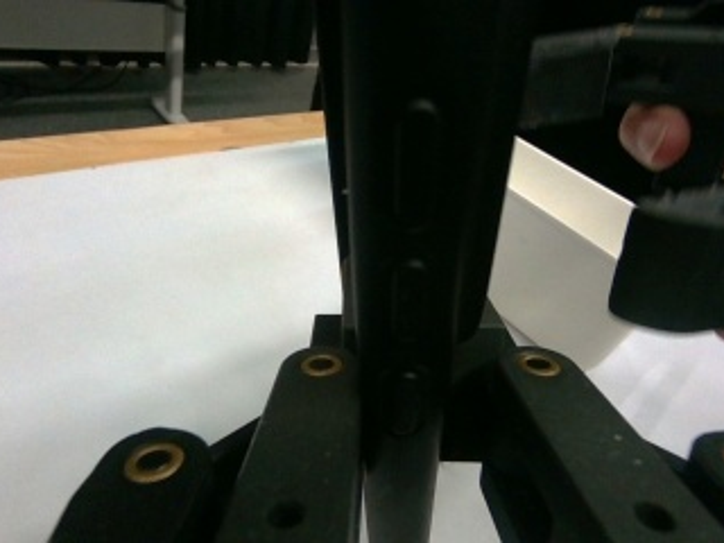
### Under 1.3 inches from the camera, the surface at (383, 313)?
nope

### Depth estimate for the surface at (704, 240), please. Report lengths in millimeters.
72 millimeters

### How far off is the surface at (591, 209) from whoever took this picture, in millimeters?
397 millimeters

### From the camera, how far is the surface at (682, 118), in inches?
5.5 inches

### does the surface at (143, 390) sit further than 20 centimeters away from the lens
yep

